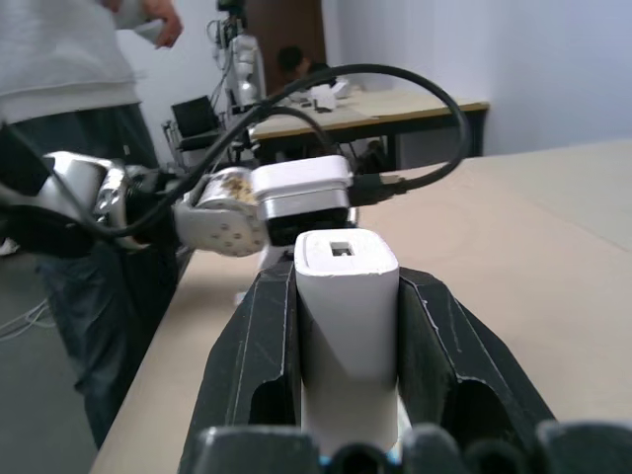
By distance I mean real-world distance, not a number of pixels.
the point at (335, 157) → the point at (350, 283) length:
90 millimetres
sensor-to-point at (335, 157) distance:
157 millimetres
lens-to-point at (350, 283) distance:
76 millimetres
